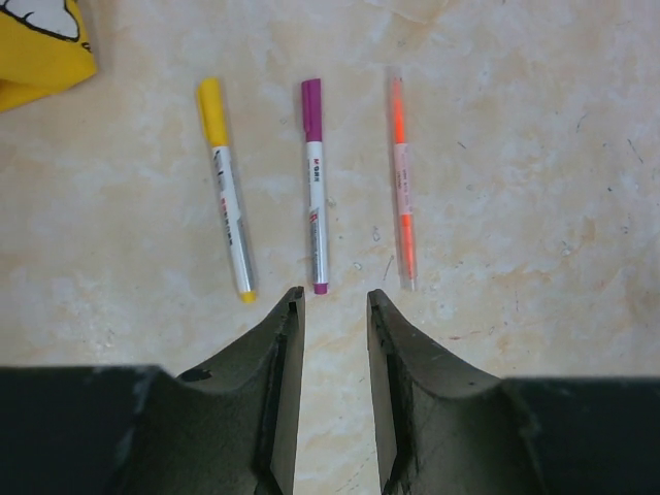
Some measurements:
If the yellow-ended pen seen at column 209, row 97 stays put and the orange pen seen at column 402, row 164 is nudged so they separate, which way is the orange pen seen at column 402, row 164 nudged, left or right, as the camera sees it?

right

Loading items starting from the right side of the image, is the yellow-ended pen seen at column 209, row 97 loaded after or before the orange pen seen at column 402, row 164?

after

